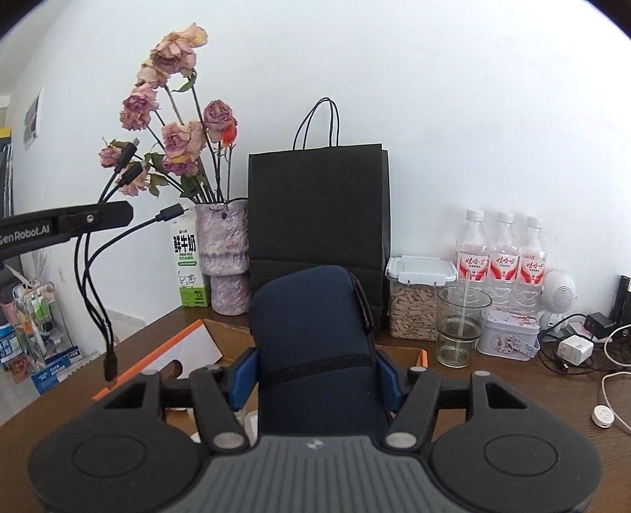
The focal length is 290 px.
Please tell me the depth of the surface at 424,264 as seen from the camera. Report lengths in cm. No need to be exact. 50
The surface at 378,161 is less than 20cm from camera, true? Nope.
Between the navy pouch located at 316,339 and the cardboard box located at 197,347, which is at greater depth? cardboard box
What is the distance between the camera and the surface at 490,381 (cm)? No need to be exact. 8
Is the surface at 88,395 nearer to the point the photo was taken from than the surface at 276,124? Yep.
What's the z-distance of the surface at 268,229 from the camera (cm)? No need to be exact. 53
Could you tell me how far apart the navy pouch located at 316,339 and the cardboard box located at 197,347 really are (cm)? No need to be exact. 34
So how far away from us is the surface at 538,349 in this picture (cm)? No need to be exact. 38
